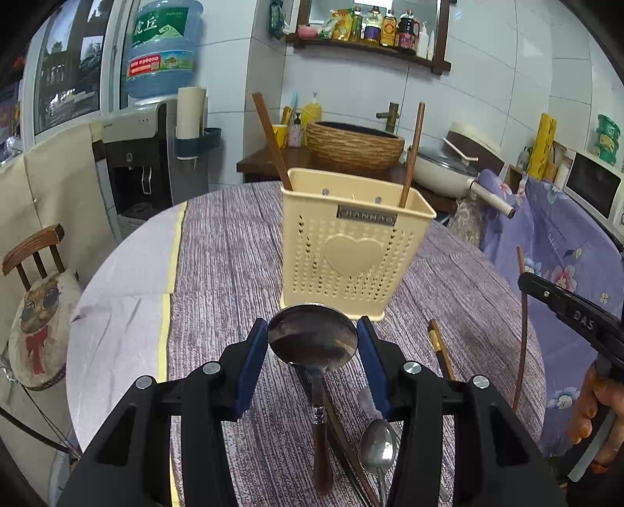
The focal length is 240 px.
i need the depth for pixel (278,75)
Reply in plain English. Answer: The camera is separated from pixel (278,75) by 0.851 m.
How far away does pixel (333,217) sit from the point where this was shot? Reply in plain English. Answer: Looking through the camera, pixel (333,217) is about 0.202 m away.
i need the depth for pixel (160,237)
Reply in plain English. Answer: From the viewpoint of this photo, pixel (160,237) is 0.369 m away.
Let me know the depth of pixel (147,347). Reply in plain English. Answer: Along the camera's viewing axis, pixel (147,347) is 0.210 m out.
Camera-to-pixel (398,299) range? Reply in plain English. Answer: Pixel (398,299) sits 0.319 m from the camera.
Is pixel (342,438) nearer the camera than pixel (311,341) is? Return a boolean. Answer: False
Please compute the straight-line distance between pixel (160,237) and pixel (278,75). Reply in plain English. Answer: The real-world distance between pixel (160,237) and pixel (278,75) is approximately 0.959 m.
